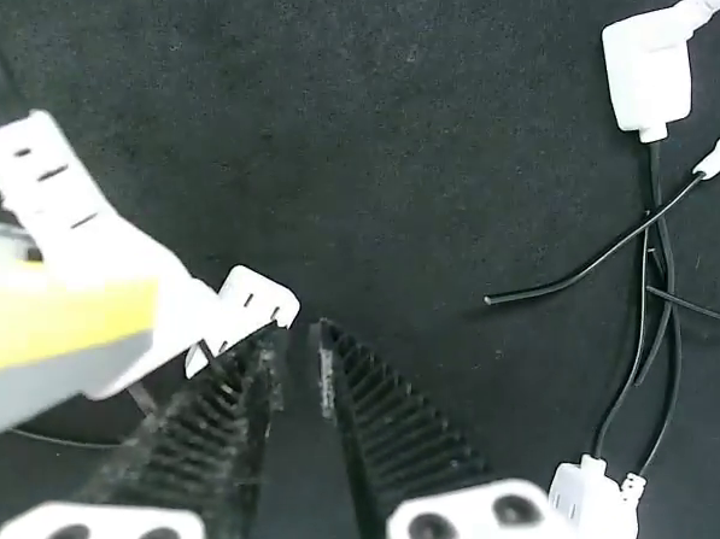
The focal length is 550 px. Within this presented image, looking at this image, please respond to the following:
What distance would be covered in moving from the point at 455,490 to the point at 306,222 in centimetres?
17.0

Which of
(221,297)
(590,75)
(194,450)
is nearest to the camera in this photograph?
(194,450)

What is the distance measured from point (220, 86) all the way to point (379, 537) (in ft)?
0.64

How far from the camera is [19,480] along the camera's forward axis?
0.23 metres

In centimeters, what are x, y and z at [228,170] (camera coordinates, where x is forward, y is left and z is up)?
(22.9, 5.5, 4.2)

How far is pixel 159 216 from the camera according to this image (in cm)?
22.5

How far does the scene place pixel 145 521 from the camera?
0.07 m

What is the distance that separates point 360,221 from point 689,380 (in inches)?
7.78

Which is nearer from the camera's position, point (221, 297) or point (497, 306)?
point (221, 297)

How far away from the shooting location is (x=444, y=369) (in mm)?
262

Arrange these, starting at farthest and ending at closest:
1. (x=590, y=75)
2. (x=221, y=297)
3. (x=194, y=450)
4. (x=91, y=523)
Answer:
(x=590, y=75) → (x=221, y=297) → (x=194, y=450) → (x=91, y=523)

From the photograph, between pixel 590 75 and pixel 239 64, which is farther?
pixel 590 75

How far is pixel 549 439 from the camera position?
28.0 centimetres

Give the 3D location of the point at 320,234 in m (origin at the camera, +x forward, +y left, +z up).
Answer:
(0.241, 0.018, 0.015)

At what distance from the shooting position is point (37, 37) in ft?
0.68

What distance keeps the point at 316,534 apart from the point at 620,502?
0.489ft

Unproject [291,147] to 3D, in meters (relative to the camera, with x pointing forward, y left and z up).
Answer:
(0.233, 0.029, 0.052)

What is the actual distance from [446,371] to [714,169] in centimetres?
16.7

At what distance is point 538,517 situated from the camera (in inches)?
2.97

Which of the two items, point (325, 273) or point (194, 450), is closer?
point (194, 450)

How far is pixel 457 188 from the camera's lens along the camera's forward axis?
0.25m

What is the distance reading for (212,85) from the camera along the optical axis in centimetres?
22.4

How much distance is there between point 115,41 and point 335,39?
0.09 m
